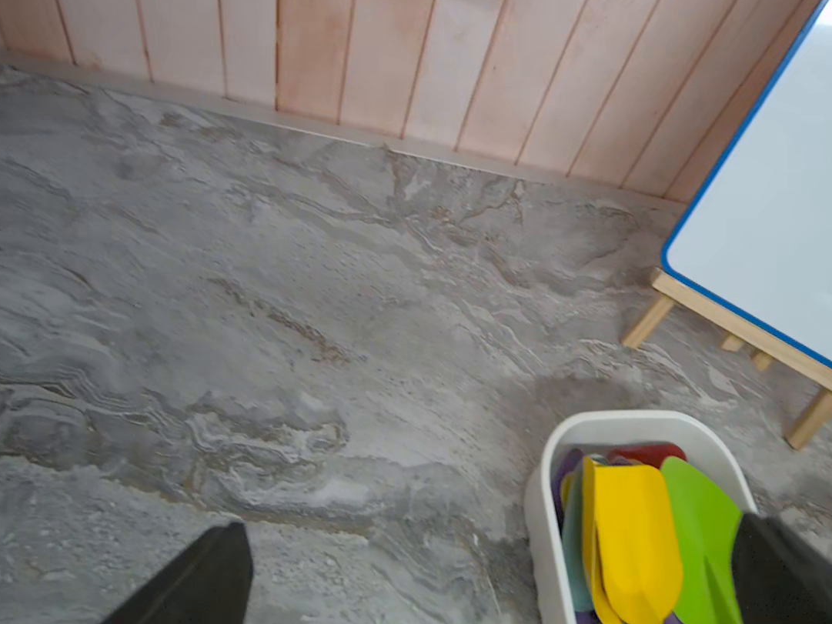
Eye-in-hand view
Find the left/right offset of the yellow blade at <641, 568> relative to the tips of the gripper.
It comes to 9.8cm right.

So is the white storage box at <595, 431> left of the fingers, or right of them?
I'm going with right.

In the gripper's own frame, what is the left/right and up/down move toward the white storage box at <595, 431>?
Shift 7.3cm right and 18.5cm down.

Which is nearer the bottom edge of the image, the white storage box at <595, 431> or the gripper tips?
The gripper tips are closer to the bottom edge than the white storage box at <595, 431>.

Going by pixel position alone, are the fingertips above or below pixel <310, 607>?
In the frame, the fingertips are above pixel <310, 607>.

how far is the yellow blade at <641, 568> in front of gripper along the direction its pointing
15.0cm ahead.

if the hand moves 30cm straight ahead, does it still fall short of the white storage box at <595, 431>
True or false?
false

